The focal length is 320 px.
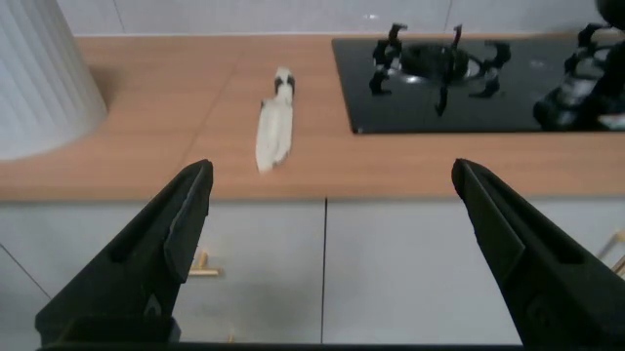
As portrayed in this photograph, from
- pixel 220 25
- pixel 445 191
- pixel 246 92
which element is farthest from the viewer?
pixel 220 25

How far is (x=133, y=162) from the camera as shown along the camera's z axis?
0.337 meters

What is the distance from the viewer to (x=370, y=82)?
47.1 centimetres

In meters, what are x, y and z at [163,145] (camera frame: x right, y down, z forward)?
(-0.164, -0.030, 0.354)

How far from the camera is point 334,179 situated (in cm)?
32.5

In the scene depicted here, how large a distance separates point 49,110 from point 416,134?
42.3 cm

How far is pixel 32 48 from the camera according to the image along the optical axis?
0.331 metres

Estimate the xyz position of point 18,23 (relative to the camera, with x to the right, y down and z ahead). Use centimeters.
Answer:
(-29.1, -14.8, 31.5)

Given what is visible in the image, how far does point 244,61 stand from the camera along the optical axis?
54.5 centimetres

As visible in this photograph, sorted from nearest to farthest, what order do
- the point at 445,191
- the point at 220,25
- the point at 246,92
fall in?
the point at 445,191
the point at 246,92
the point at 220,25

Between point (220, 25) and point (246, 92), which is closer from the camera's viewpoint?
point (246, 92)

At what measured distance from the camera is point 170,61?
545mm

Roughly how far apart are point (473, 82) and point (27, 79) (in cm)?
56.2

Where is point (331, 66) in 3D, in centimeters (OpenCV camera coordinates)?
(3.3, -17.6, 52.8)

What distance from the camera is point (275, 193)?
12.79 inches

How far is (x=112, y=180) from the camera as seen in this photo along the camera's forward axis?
0.326 metres

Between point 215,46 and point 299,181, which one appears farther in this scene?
point 215,46

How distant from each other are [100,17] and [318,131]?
731mm

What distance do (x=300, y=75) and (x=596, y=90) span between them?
0.434 metres

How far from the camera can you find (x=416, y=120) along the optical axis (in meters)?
0.395

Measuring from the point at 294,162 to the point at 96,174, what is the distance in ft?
0.682

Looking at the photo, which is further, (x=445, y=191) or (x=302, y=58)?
(x=302, y=58)

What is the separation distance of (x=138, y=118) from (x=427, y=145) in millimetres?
352
